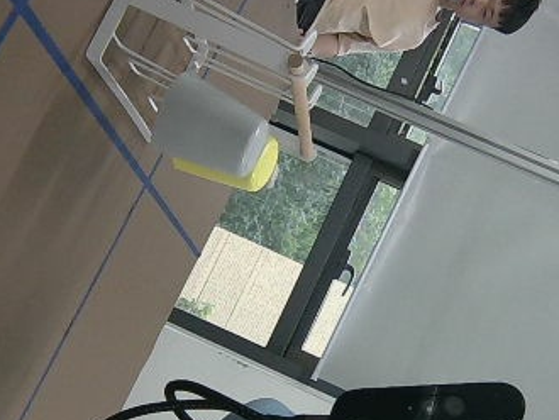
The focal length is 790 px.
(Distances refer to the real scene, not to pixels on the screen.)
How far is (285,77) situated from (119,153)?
245mm

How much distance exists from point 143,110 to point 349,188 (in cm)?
204.2

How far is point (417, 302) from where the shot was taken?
103.70 inches

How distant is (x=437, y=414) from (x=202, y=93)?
1.364ft

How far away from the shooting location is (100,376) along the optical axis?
3.606ft

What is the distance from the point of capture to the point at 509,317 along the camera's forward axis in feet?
8.521

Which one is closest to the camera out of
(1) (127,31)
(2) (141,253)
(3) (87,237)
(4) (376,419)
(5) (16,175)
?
(4) (376,419)

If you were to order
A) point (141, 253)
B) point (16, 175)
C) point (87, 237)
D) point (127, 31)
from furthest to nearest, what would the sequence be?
point (141, 253) > point (87, 237) > point (127, 31) > point (16, 175)

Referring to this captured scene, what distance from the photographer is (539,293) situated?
2608mm

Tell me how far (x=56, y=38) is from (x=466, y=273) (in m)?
2.187

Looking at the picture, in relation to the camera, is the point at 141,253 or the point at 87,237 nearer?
the point at 87,237

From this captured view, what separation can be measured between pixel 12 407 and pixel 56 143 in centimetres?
32.2

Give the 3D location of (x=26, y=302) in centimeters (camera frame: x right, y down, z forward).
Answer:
(-24.5, 9.0, 78.5)

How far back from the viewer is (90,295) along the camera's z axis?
0.939 m

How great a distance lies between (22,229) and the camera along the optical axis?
71.6 centimetres

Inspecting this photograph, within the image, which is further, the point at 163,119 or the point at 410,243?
the point at 410,243

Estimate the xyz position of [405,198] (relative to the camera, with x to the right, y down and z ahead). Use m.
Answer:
(0.437, -0.039, 2.712)

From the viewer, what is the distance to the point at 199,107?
683 millimetres

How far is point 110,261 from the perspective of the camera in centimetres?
95.5

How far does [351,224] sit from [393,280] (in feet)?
0.933

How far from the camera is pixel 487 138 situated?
1350 mm

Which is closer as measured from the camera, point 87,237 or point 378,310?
point 87,237

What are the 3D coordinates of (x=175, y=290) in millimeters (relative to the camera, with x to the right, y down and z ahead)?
(-167, 130, 1278)
